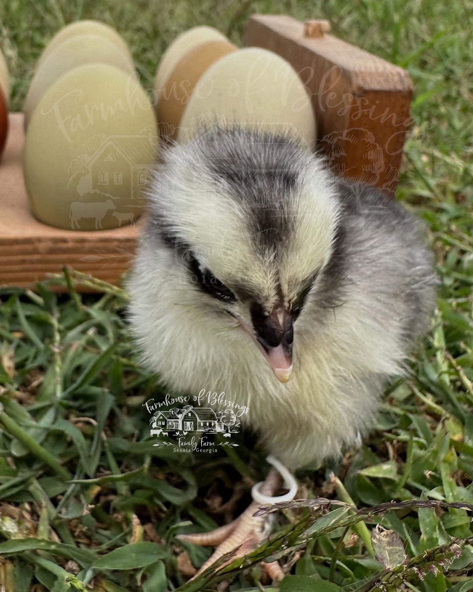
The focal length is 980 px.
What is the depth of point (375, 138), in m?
0.315
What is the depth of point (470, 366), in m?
0.306
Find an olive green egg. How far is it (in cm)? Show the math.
Location: (91, 150)
Edge pixels: (76, 230), (106, 65)
Size in the image = √((106 - 76)² + (230 - 65)²) = 168 px
Real size ≈ 5.4 cm
Depth = focal length × real size / size in the image = 980 × 5.4 / 168 = 31.5 cm
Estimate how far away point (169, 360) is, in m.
0.255
